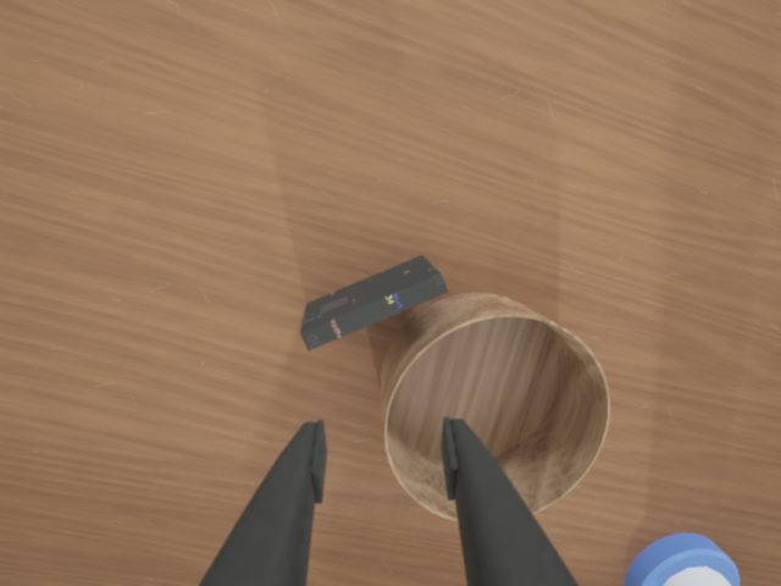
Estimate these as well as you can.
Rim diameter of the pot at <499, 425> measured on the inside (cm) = 13.2
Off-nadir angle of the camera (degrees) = 16
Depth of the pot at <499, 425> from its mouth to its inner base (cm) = 5.8
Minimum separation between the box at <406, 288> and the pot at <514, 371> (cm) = 1.9
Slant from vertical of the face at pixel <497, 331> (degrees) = 90
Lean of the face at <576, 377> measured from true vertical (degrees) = 4
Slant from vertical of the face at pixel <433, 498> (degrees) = 3
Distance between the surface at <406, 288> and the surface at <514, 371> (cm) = 12.7
